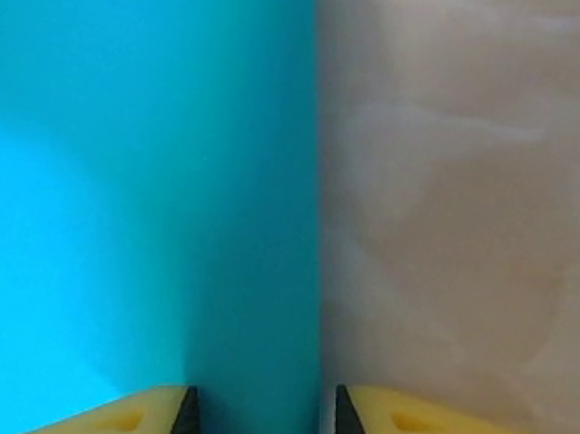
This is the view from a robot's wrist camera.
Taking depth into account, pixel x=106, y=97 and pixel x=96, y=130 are 5mm apart.
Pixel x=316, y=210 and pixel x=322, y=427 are 32mm apart.
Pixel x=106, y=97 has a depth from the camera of 93mm.
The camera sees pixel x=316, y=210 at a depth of 92mm.
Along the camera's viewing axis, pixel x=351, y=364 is 98mm out.
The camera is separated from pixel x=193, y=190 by 92mm.
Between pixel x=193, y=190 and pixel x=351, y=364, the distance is 32mm.
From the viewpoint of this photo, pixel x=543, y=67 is 77mm away.
